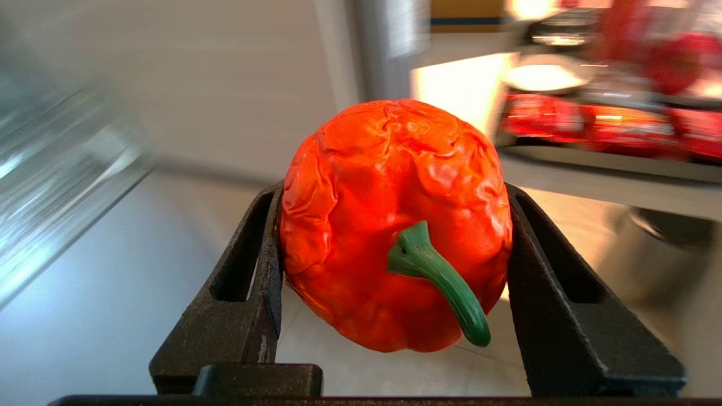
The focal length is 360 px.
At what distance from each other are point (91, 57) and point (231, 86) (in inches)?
8.19

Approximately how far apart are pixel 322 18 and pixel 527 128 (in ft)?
0.993

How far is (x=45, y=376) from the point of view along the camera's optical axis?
0.639 metres

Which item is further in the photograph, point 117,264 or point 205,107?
point 117,264

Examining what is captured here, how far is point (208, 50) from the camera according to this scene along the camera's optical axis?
0.371 meters

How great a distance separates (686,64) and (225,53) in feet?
1.847

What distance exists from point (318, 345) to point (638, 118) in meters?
1.055

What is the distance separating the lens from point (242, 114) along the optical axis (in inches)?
17.03

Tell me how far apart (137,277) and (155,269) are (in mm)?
44

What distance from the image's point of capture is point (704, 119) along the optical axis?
419mm

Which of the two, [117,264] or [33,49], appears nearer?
[33,49]

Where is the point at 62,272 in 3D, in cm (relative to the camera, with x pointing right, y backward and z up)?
(-52.1, -63.1, -12.2)

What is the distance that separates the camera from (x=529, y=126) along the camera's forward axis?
0.471 metres

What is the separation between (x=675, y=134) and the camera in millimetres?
414

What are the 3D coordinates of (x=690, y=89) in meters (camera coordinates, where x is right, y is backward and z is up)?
(0.418, -0.459, 0.144)

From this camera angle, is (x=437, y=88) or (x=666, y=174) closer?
(x=666, y=174)

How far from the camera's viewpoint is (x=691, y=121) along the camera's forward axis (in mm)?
422

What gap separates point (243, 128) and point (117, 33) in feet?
0.536

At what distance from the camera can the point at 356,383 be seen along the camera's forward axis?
1125mm

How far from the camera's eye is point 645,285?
1135mm

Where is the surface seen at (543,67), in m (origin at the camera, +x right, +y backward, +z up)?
(0.285, -0.568, 0.212)
